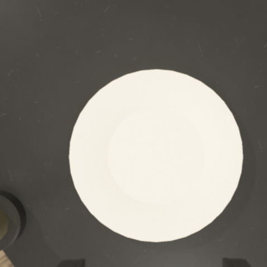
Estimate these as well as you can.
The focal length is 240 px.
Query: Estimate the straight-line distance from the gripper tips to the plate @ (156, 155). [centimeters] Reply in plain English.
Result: The gap from the gripper tips to the plate is around 27.0 centimetres.
